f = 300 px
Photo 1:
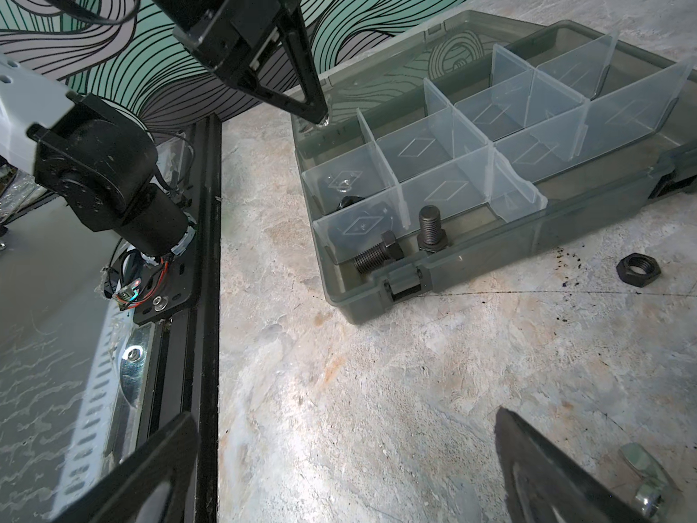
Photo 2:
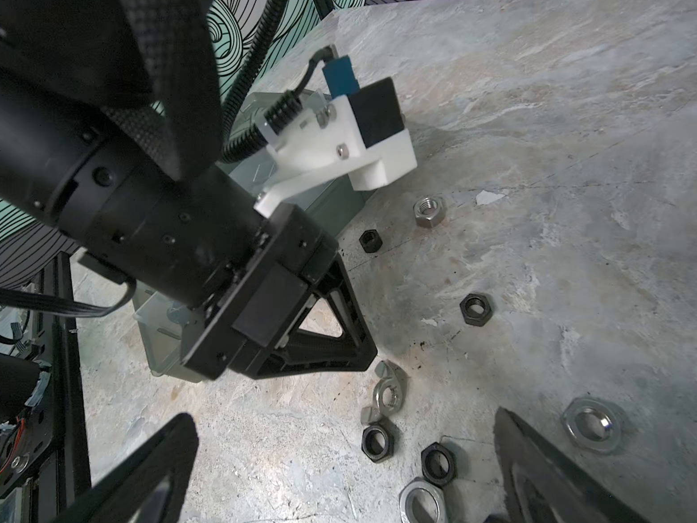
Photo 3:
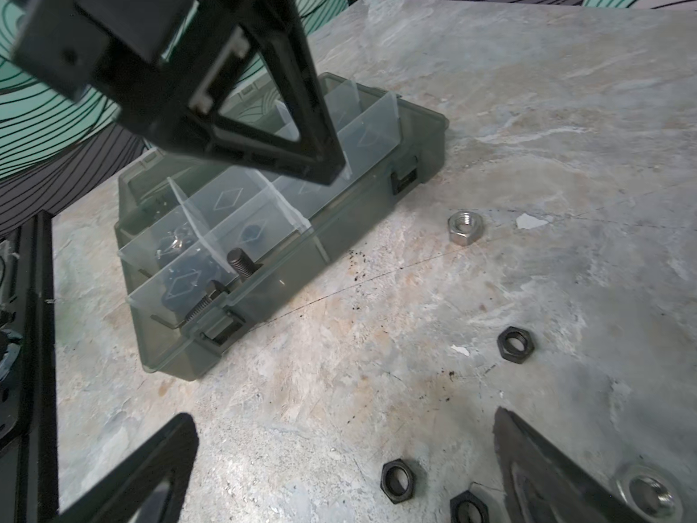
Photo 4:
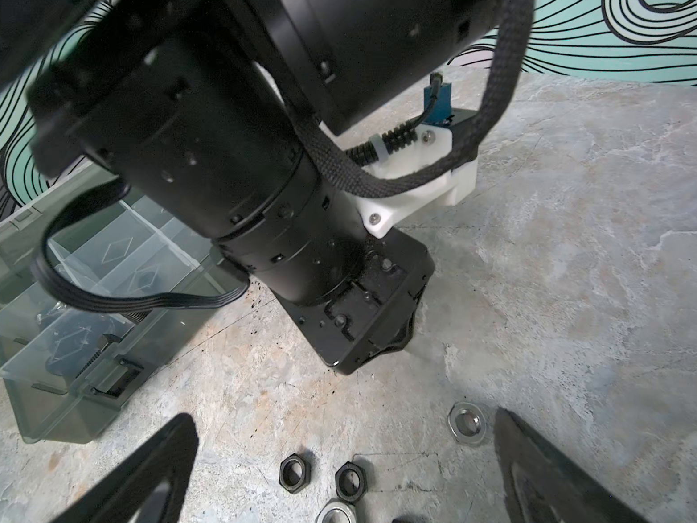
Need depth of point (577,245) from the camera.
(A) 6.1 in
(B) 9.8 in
B
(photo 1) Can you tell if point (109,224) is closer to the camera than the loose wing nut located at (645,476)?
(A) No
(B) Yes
A
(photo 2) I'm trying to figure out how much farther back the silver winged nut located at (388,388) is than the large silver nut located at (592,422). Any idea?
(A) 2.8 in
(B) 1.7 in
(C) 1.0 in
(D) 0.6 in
B
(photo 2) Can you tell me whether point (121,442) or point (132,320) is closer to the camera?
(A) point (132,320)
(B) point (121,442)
B
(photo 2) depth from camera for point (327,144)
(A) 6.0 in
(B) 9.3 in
A
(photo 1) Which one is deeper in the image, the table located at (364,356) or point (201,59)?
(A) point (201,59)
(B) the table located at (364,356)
B
